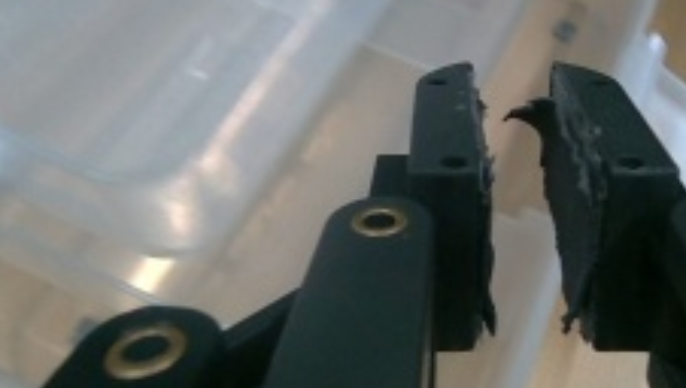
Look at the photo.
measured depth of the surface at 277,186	31.4 cm
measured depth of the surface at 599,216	8.0 cm
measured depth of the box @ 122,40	35.9 cm
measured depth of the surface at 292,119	33.1 cm
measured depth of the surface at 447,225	8.4 cm
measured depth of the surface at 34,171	32.1 cm
